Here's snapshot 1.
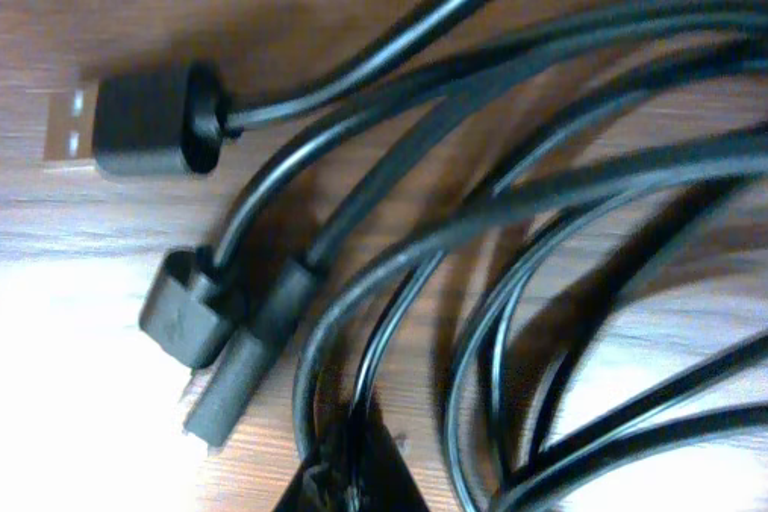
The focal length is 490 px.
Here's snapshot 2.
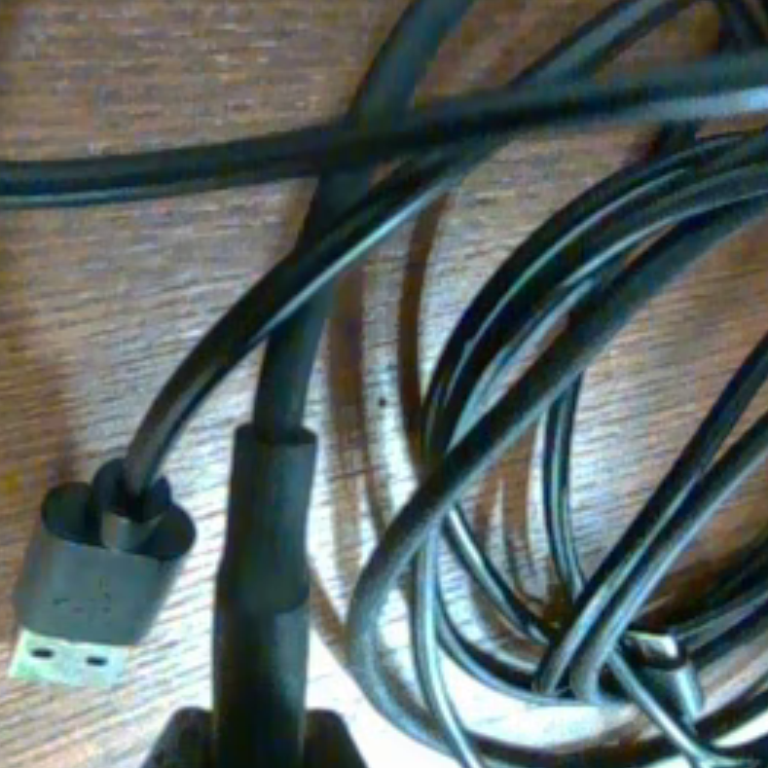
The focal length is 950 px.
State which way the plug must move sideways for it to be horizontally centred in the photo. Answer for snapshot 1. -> Right
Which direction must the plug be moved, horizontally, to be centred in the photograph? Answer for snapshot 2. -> Right
